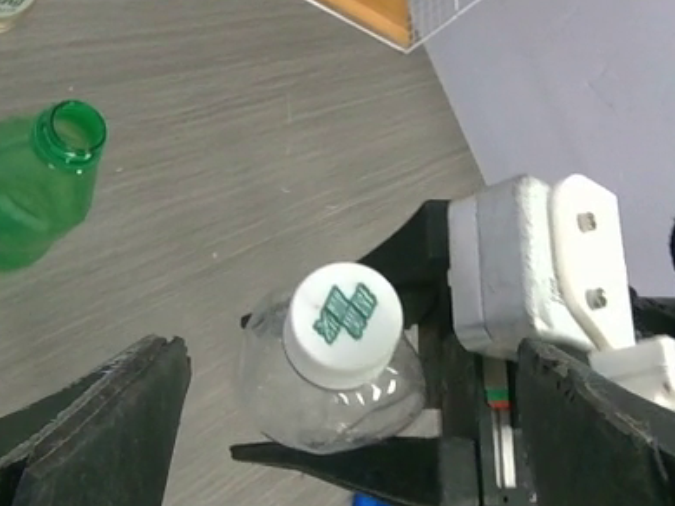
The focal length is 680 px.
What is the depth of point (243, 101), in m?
0.571
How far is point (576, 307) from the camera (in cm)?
15.9
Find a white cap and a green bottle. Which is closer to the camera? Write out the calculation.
White cap: at (346, 319), depth ≈ 17.5 cm
Green bottle: at (21, 191), depth ≈ 32.0 cm
Compare the depths: 17.5 < 32.0
Closer: white cap
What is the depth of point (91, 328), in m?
0.435
